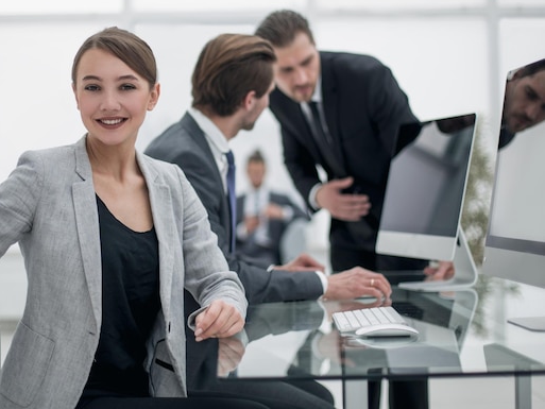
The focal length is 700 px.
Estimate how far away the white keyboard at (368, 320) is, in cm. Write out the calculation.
Edge pixels: (333, 320), (405, 321)
Physical size ≈ 15.1 cm
Apparent size = √((405 - 333)² + (321 - 320)²) = 72 px
Distance = focal length × physical size / apparent size = 700 × 15.1 / 72 = 146.8 cm
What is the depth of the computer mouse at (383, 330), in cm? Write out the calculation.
Edge pixels: (355, 331), (418, 331)
Physical size ≈ 11.7 cm
Apparent size = 418 - 355 = 63 px
Distance = focal length × physical size / apparent size = 700 × 11.7 / 63 = 130.0 cm
